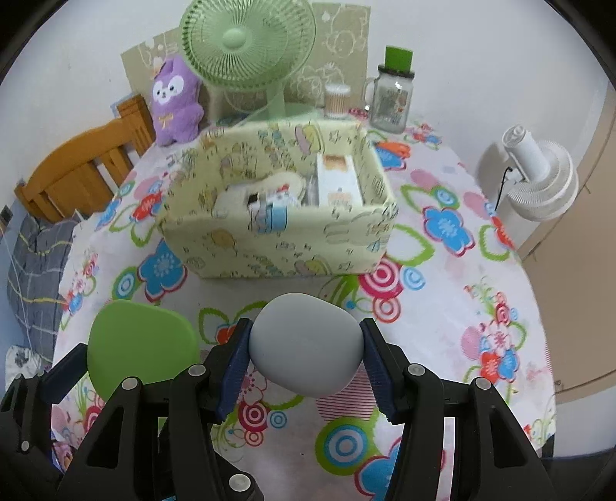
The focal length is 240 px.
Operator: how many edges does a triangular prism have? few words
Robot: Nine edges
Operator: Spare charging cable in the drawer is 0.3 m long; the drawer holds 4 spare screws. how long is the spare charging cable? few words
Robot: 0.3 m
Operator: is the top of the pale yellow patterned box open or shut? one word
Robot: Open
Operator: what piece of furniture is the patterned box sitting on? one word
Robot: Table
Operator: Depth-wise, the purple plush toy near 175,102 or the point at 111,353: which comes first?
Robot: The point at 111,353, I think.
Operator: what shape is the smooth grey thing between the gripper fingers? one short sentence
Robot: It is a rounded oval.
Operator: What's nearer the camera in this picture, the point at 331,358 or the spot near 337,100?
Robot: The point at 331,358 sits closer.
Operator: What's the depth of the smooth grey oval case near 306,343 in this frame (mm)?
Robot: It's roughly 101 mm from the lens.
